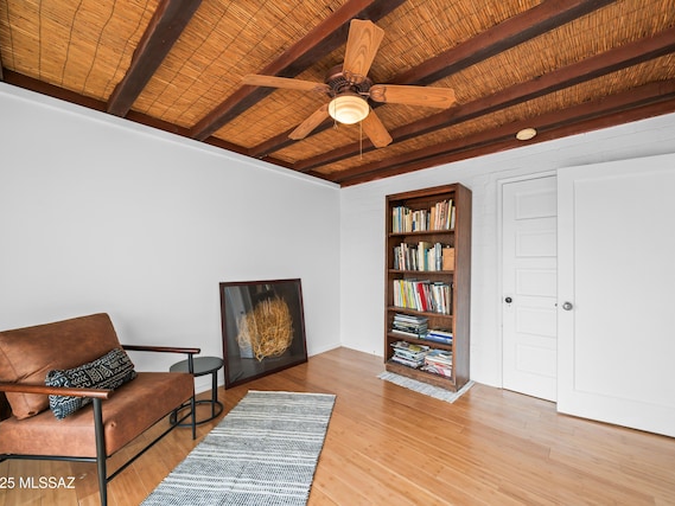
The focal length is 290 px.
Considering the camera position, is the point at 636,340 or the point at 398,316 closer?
the point at 636,340

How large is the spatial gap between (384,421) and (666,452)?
1.86 meters

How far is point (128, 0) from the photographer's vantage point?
1462 mm

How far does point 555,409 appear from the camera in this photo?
243 centimetres

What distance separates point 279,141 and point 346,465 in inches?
106

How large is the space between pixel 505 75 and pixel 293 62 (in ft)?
4.52

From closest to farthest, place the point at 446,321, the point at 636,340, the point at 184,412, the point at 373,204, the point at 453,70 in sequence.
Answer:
the point at 453,70
the point at 636,340
the point at 184,412
the point at 446,321
the point at 373,204

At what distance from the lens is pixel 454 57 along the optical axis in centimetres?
164

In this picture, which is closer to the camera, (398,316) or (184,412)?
(184,412)

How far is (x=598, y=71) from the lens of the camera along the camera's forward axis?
168 centimetres

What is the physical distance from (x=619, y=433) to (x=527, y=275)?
131cm

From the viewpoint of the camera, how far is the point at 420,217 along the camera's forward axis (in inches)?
125

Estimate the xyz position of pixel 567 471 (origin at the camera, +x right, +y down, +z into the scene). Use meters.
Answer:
(1.41, 1.33, 1.73)

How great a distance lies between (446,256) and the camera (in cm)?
296

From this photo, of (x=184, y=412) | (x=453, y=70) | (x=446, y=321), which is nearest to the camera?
(x=453, y=70)

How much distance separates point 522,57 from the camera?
5.63ft

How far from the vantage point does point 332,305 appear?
14.0ft

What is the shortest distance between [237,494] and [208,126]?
2.64 meters

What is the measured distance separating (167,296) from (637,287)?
384 cm

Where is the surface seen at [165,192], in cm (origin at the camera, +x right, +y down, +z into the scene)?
(-155, -55, 275)

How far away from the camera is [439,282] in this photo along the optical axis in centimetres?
313

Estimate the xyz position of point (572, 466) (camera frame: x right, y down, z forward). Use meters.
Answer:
(1.47, 1.33, 1.76)

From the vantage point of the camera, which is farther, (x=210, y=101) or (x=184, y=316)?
(x=184, y=316)
